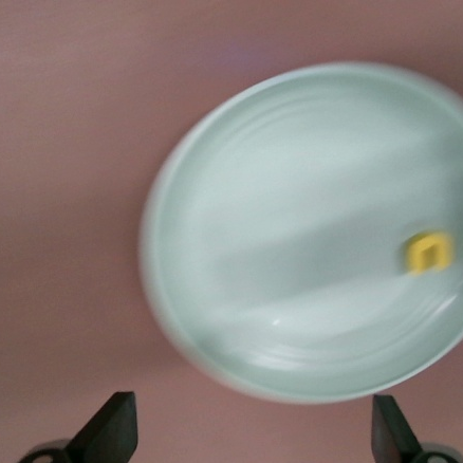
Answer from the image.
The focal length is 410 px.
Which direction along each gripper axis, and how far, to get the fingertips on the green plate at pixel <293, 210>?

Right: 0.016 m, up: 0.076 m, forward: 0.076 m.

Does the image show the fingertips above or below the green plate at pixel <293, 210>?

Below.

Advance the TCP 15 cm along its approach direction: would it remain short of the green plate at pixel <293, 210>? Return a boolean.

False

